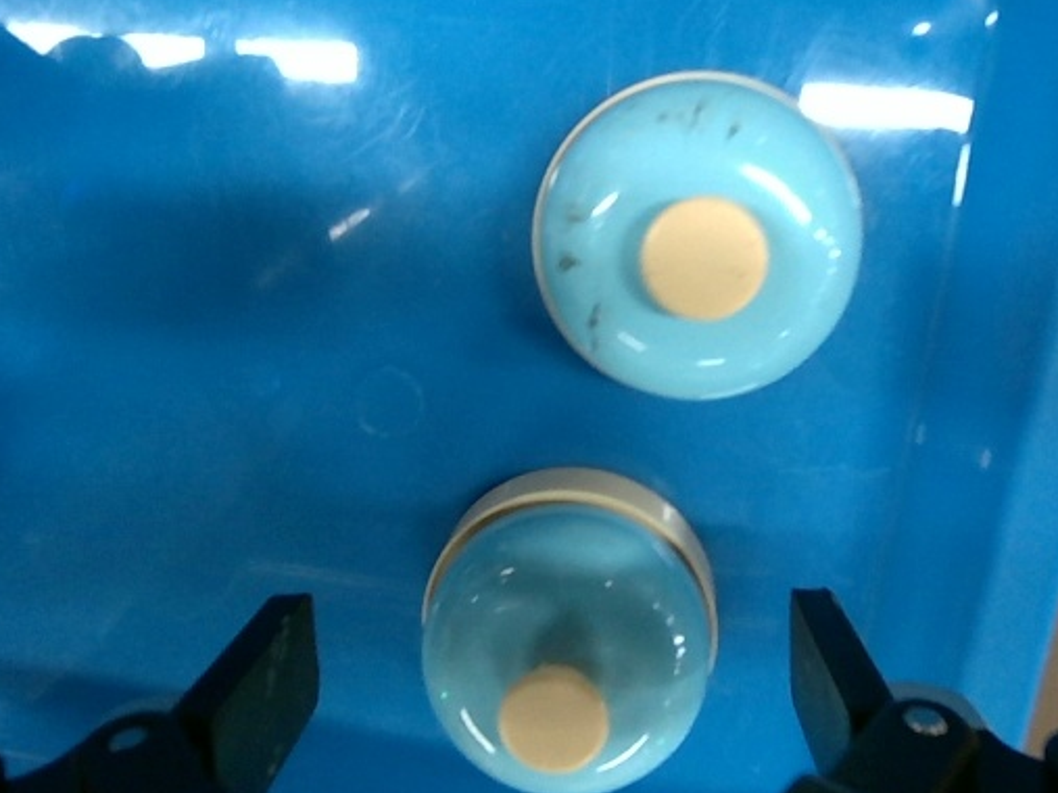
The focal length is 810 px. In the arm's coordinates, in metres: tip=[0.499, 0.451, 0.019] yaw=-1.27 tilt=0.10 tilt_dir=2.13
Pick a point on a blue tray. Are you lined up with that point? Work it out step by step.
Blue tray: pixel (289, 53)
Going straight down, the gripper lands at: (552, 606)
Error right in the picture ~ -0.057 m
Error up in the picture ~ 0.113 m
Picture right, in the arm's axes = (cos(yaw), sin(yaw)) = (cos(-1.27), sin(-1.27)) = (0.296, -0.955)
Picture up, in the arm's axes = (-sin(yaw), cos(yaw)) = (0.955, 0.296)
Move = error right * picture right + error up * picture up = -0.057 * (0.296, -0.955) + 0.113 * (0.955, 0.296) = (0.091, 0.088) m
Goal = tip + move = (0.499, 0.451) + (0.091, 0.088) = (0.590, 0.539) m
Length of the move = sqrt(0.091**2 + 0.088**2) = 0.127 m
Lined up (within 0.02 m)? 0.127 >= 0.02, so no
